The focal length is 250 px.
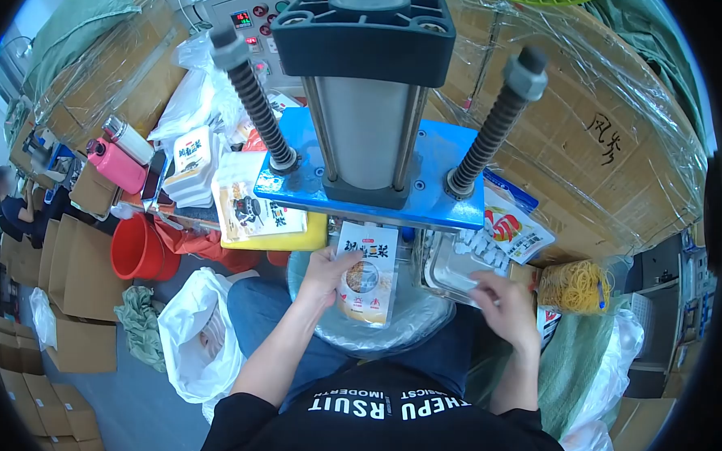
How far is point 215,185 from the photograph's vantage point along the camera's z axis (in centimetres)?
39.1

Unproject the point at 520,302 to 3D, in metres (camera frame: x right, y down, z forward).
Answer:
(0.206, 0.100, 0.263)

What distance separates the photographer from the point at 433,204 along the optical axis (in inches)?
9.07

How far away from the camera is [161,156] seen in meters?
0.543

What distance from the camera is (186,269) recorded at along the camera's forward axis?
3.793ft

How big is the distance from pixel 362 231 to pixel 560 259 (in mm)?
357

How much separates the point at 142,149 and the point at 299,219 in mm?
565

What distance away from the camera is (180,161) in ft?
1.492

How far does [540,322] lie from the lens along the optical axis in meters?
0.350

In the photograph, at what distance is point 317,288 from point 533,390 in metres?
0.382

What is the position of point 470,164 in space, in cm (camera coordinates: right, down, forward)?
(9.2, -5.0, 19.0)

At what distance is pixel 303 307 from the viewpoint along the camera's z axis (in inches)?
12.97

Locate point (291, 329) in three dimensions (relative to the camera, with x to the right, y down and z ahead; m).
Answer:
(-0.095, 0.146, 0.320)

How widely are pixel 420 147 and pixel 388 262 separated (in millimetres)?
194

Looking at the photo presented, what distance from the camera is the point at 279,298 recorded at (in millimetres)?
515

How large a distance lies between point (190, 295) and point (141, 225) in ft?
1.952

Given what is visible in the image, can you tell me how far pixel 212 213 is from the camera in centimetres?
47.8

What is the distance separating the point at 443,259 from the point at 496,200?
0.146m
